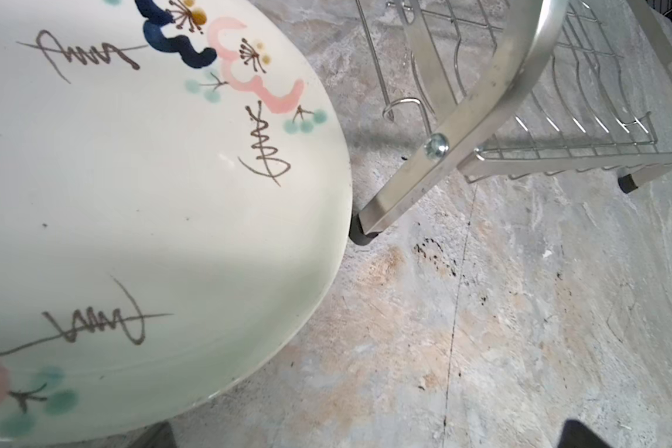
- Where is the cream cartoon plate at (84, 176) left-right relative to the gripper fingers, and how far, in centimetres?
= left 11.0
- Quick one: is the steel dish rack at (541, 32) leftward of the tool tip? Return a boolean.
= false
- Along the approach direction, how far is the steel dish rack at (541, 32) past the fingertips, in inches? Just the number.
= 2.4
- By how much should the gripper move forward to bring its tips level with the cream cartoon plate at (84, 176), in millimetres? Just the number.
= 85
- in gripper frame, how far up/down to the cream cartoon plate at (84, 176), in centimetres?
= up 2.9
